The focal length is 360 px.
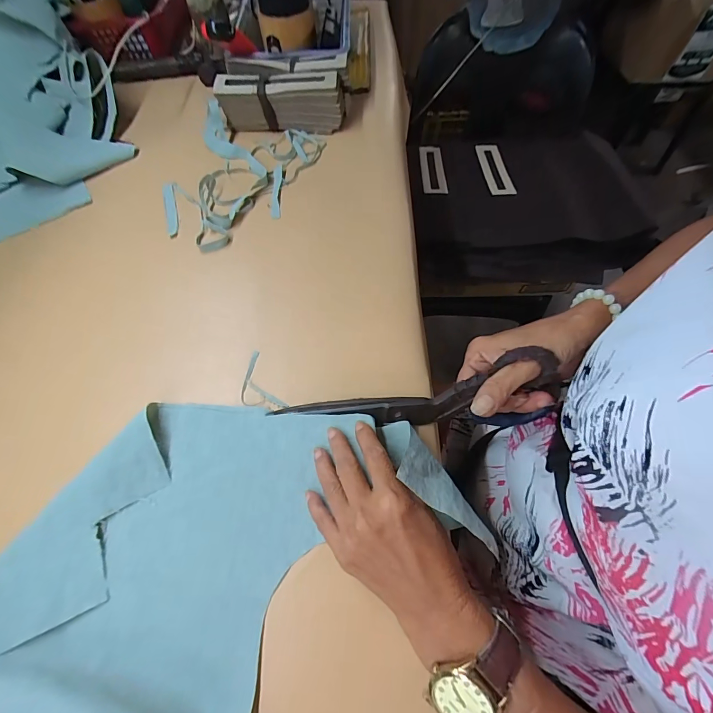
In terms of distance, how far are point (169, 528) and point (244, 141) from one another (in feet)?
1.585

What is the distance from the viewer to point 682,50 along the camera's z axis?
4.027 ft

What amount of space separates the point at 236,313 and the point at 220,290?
0.045 meters

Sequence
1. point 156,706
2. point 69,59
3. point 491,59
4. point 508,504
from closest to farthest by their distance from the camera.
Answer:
point 156,706 < point 508,504 < point 69,59 < point 491,59

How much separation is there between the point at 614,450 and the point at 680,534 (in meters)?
0.041

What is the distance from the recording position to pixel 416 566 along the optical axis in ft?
0.697

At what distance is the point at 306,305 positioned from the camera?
60.7 centimetres

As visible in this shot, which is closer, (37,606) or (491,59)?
(37,606)

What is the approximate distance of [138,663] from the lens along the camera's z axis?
0.746ft

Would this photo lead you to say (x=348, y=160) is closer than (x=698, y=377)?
No

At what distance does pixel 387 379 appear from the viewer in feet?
2.277

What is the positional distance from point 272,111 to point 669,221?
6.551 feet

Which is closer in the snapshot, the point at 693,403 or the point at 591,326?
the point at 693,403

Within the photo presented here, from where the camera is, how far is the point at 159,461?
0.287 metres

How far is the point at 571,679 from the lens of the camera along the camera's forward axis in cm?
30.7

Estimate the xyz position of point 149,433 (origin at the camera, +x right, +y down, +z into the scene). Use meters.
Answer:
(-0.168, 0.063, 0.288)

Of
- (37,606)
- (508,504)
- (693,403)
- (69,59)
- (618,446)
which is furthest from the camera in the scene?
(69,59)

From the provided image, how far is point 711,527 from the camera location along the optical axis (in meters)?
0.146

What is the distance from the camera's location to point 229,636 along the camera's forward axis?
0.239 metres

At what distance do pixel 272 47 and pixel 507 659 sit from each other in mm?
680

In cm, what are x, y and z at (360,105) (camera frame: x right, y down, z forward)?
(0.6, -37.6, 53.1)

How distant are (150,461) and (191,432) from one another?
37 mm

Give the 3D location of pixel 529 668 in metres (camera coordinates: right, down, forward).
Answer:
(0.098, 0.175, 0.200)
